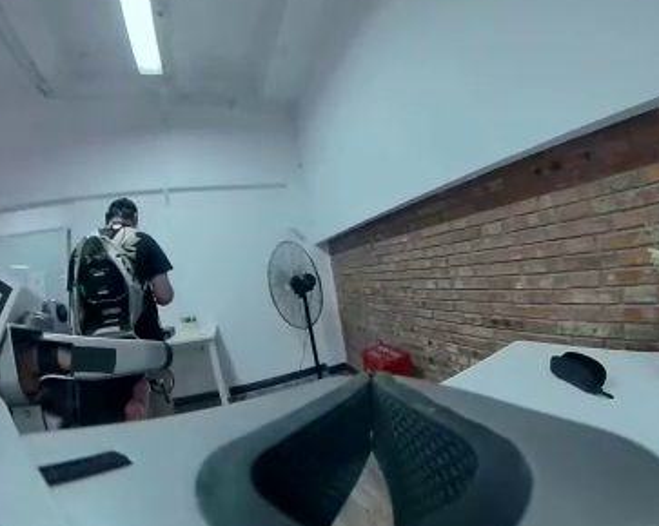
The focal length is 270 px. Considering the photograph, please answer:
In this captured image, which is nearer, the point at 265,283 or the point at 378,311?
the point at 378,311

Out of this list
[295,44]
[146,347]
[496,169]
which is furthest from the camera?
[295,44]

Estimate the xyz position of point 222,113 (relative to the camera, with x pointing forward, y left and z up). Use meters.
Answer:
(2.732, 1.225, 1.612)

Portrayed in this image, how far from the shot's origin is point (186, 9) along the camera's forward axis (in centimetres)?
151.8

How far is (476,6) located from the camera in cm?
69.2

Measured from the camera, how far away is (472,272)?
1155 mm

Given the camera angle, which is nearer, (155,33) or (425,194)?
(425,194)

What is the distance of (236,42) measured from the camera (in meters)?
1.94

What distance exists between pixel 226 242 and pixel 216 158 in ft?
2.90

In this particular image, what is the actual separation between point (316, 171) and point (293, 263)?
0.92 m

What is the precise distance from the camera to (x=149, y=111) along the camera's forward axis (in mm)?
2501

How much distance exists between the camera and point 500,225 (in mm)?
978

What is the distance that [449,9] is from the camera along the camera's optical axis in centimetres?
81.3

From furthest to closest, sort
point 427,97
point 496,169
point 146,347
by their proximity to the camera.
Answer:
point 427,97 → point 496,169 → point 146,347

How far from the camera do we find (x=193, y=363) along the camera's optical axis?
245.3 cm

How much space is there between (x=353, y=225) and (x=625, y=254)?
1616 mm

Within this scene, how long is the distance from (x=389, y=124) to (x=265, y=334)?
7.510 feet

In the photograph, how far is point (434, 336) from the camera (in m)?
1.48

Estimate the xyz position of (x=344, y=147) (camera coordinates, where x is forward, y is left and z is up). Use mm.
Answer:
(1943, -93, 861)

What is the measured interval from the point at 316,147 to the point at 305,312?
1.53 m

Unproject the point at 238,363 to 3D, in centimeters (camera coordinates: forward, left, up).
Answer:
(270.9, 92.5, -101.3)

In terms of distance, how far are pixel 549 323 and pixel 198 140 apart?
325.5cm

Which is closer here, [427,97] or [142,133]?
[427,97]
